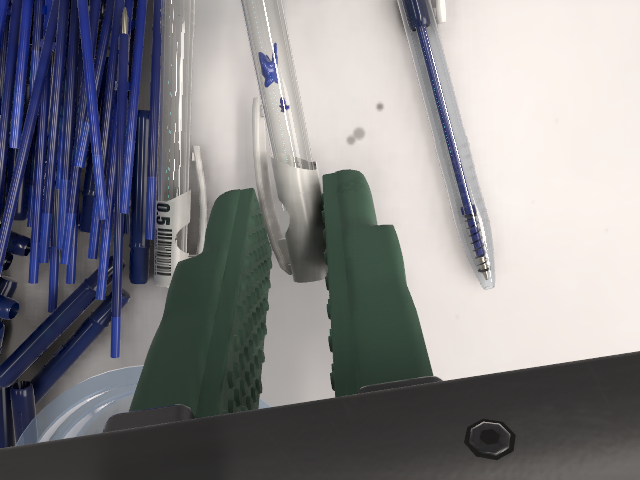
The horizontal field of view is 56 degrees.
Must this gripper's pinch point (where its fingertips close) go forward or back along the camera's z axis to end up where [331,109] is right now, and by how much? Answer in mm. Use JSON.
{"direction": "forward", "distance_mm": 41}

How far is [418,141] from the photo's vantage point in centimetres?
19.3

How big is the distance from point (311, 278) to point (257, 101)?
0.046 meters

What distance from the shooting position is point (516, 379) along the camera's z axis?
0.064 m

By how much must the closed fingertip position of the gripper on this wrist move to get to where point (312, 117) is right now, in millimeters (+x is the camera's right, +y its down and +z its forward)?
(4, -33, 41)

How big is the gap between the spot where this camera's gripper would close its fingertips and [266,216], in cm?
0.8

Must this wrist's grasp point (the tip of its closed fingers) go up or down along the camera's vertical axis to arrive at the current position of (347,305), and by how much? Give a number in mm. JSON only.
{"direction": "down", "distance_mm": 18}

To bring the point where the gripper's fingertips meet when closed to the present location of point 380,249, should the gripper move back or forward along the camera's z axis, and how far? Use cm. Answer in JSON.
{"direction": "back", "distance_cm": 4.0}

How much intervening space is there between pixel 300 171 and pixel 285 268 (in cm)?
2.6

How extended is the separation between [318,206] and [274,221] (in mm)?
14

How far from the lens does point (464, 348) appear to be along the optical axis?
20.2cm

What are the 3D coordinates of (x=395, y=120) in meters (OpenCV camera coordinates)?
(0.024, -0.039, 0.193)

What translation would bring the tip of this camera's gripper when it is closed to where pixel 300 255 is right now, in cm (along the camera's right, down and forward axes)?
(0.1, 1.0, -0.6)

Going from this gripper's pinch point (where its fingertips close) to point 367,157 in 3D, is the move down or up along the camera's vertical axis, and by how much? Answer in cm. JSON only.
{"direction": "up", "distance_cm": 2.0}

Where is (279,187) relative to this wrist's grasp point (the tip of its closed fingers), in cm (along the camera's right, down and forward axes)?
(-0.4, -0.6, -0.6)

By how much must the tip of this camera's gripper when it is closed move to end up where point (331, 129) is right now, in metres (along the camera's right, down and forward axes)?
(0.010, -0.029, 0.042)

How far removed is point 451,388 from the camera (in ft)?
0.211

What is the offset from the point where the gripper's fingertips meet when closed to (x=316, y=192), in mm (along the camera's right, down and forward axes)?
(5, -5, -6)

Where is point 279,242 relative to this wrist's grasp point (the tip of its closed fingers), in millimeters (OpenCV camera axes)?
(-4, 7, 0)

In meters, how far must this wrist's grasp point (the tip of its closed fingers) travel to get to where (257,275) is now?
0.028
